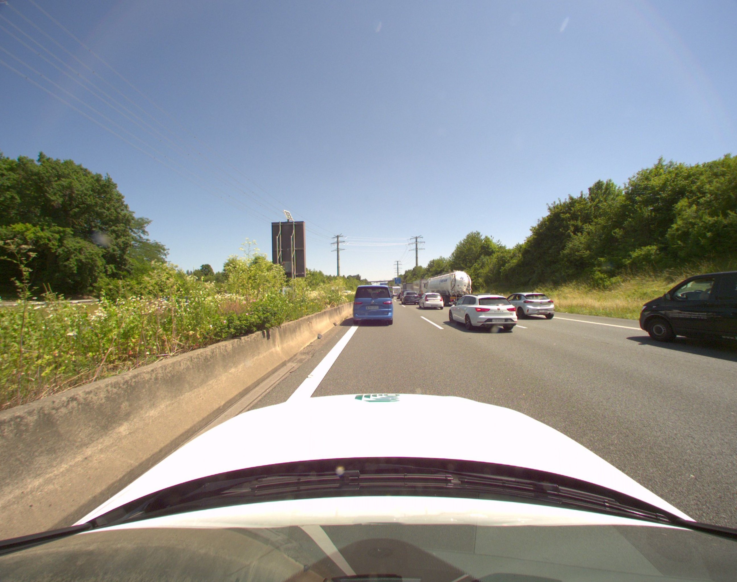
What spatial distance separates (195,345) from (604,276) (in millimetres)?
29936

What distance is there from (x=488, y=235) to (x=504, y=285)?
68.7 feet

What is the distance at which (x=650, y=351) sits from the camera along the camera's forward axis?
262 inches

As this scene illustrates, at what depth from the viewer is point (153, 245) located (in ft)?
186

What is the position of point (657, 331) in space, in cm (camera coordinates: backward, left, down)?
(-804, -828, 121)

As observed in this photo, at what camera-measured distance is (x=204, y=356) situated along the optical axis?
12.0ft

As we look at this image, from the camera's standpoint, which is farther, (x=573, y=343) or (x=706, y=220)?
(x=706, y=220)

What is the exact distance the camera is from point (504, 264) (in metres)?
46.7

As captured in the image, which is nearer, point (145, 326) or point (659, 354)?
point (145, 326)

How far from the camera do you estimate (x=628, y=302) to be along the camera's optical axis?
651 inches

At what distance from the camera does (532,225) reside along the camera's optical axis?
38090 millimetres

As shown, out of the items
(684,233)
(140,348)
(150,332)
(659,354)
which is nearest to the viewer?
(140,348)

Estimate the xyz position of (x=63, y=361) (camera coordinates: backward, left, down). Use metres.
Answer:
(-2.39, 2.69, 0.62)

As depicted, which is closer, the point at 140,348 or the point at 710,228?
the point at 140,348

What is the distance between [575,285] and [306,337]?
93.3 feet

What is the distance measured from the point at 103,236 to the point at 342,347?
53.9 metres

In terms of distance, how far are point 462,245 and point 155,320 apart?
75.1 metres

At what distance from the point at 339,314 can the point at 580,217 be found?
3093 cm

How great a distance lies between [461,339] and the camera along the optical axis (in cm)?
876

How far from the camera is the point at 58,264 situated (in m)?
36.3

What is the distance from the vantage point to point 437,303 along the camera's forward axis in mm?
24044

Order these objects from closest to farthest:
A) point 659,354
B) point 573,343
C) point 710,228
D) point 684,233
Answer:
point 659,354, point 573,343, point 710,228, point 684,233

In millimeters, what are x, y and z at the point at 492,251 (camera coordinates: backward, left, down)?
(-61840, -26584, -8482)
